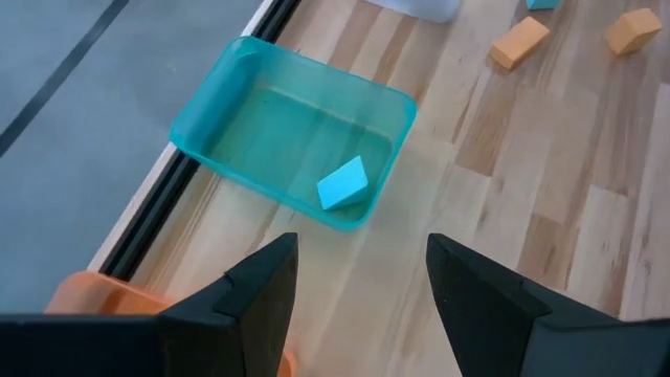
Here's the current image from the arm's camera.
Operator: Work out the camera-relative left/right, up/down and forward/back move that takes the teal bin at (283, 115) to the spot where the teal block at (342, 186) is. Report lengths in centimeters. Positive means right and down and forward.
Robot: (6.2, 7.6, -5.3)
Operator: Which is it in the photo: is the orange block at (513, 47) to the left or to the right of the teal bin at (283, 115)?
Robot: right
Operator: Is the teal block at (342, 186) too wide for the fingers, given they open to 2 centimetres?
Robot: Yep
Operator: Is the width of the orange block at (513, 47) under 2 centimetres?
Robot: Nope
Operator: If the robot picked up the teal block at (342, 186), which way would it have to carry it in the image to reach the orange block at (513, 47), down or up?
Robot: up
